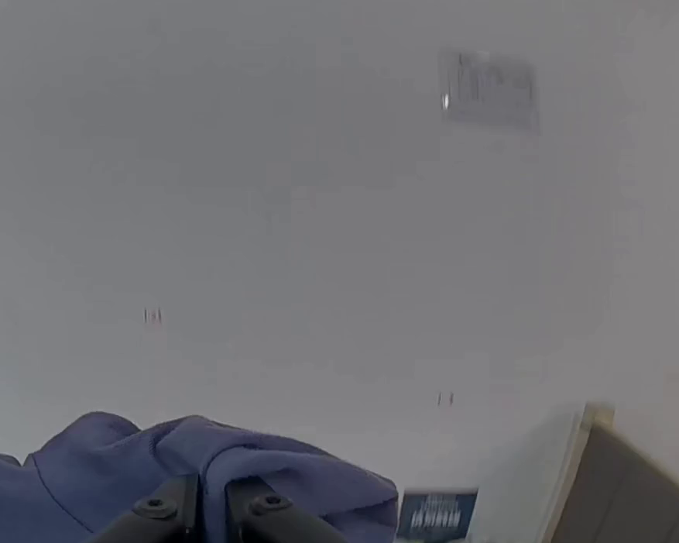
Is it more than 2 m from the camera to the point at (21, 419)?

No

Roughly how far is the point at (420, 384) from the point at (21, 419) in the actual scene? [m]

Roughly 0.953 m

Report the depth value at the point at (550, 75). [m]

Roughly 0.894 m

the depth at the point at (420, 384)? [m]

Roughly 0.898 m

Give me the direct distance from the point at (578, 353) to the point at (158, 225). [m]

Roughly 0.966 m

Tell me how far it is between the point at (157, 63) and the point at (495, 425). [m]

Roughly 1.078 m

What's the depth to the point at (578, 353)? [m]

Roughly 0.922 m

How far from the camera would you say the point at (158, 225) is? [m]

Roughly 0.848 m

